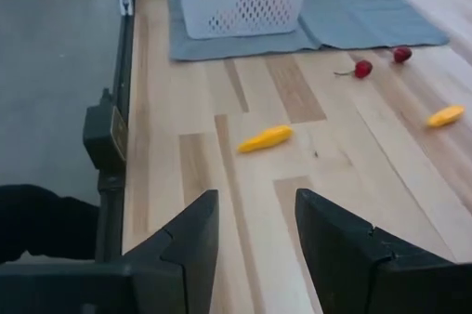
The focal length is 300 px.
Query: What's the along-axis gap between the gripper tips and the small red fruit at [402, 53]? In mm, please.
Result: Around 359 millimetres forward.
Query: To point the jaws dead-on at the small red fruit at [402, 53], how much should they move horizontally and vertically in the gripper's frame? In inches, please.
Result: The gripper should go 9.5 inches right and 1.3 inches up.
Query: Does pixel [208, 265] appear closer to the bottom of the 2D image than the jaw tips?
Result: Yes.
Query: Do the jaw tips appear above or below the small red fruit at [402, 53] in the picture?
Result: In the picture, the jaw tips are below the small red fruit at [402, 53].
